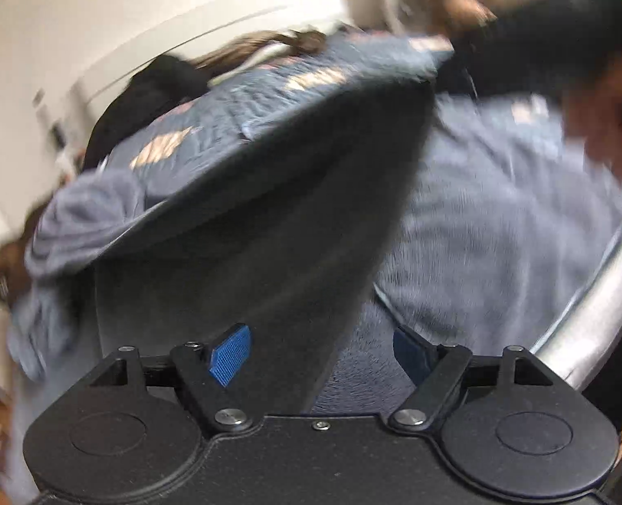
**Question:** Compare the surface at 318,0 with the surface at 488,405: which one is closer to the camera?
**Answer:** The surface at 488,405

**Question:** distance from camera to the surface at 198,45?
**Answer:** Roughly 52.9 inches

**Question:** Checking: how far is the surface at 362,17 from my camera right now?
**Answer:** Roughly 61.7 inches

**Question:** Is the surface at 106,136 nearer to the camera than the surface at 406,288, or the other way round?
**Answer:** The surface at 406,288

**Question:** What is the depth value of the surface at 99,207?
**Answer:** Roughly 16.5 inches

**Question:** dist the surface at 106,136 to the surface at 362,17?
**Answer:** Roughly 67.2 inches

